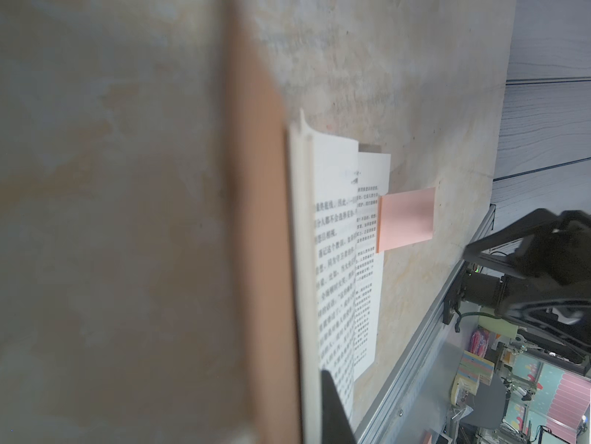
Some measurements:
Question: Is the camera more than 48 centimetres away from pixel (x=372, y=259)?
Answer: No.

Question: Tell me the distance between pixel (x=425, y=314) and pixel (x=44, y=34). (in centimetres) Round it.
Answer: 49 centimetres.

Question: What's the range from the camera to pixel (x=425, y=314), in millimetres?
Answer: 415 millimetres.

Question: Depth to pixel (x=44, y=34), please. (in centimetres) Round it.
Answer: 8 centimetres.

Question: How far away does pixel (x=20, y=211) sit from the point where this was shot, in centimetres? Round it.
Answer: 8 centimetres.

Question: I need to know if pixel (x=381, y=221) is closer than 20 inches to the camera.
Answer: Yes.

